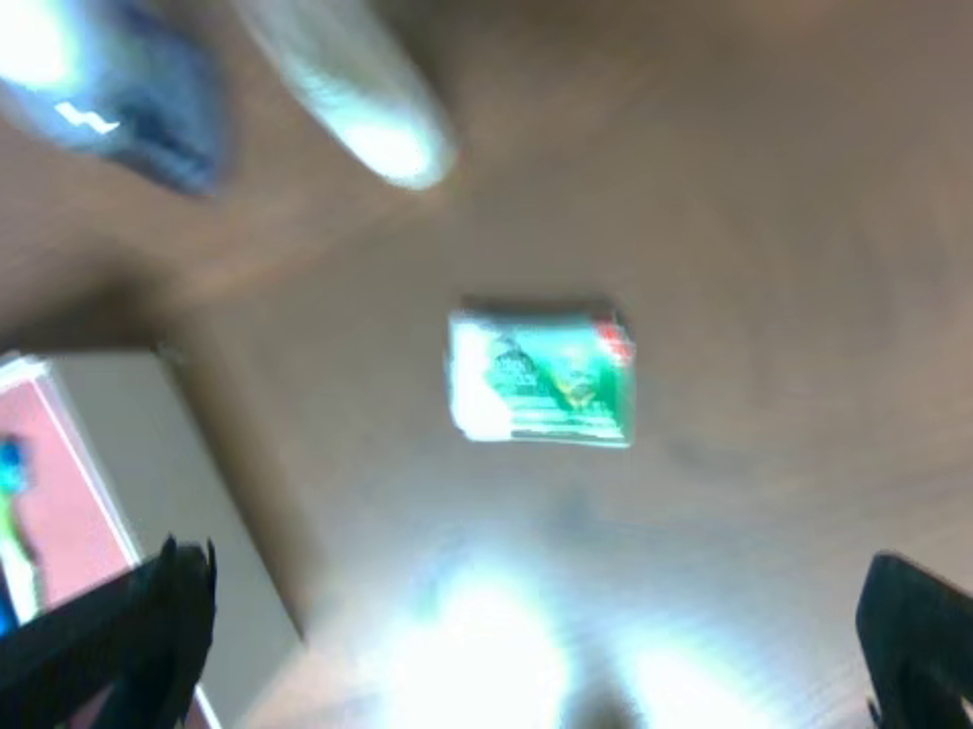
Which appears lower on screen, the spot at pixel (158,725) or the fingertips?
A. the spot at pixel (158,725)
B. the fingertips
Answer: A. the spot at pixel (158,725)
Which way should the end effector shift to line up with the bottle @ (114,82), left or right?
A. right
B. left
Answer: B. left
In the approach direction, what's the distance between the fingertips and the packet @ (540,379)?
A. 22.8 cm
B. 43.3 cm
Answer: A. 22.8 cm
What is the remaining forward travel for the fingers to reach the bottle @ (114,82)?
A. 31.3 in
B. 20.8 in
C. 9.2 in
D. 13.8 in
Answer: C. 9.2 in
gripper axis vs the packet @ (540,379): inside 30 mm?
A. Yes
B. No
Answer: B. No
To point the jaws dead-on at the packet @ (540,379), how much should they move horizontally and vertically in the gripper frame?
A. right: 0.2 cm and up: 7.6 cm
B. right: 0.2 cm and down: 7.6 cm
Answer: B. right: 0.2 cm and down: 7.6 cm
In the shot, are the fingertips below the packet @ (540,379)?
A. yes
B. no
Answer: A. yes
